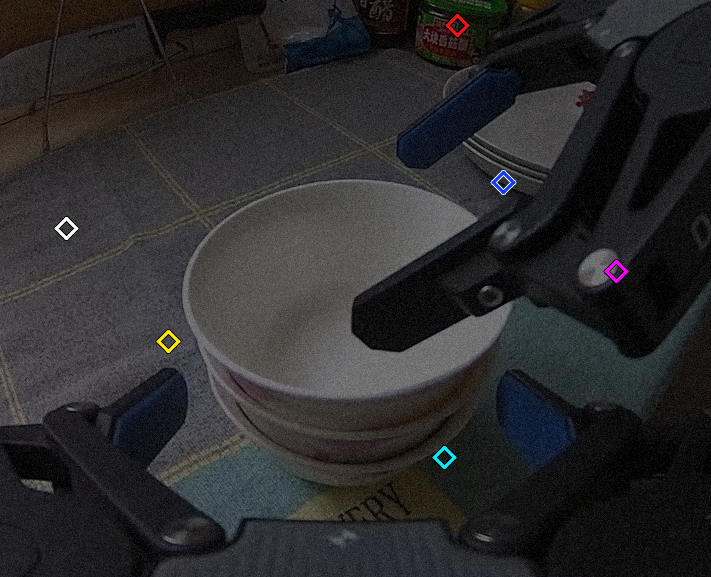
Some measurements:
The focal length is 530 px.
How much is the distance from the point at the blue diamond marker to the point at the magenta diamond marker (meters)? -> 0.322
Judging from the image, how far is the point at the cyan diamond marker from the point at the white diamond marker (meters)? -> 0.279
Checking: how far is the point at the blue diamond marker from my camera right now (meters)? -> 0.372
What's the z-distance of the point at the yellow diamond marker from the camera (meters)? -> 0.264
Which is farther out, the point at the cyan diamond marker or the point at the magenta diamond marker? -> point at the cyan diamond marker
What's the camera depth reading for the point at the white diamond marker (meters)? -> 0.320
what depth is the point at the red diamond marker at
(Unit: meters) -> 0.511
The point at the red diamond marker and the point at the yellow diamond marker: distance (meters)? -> 0.449
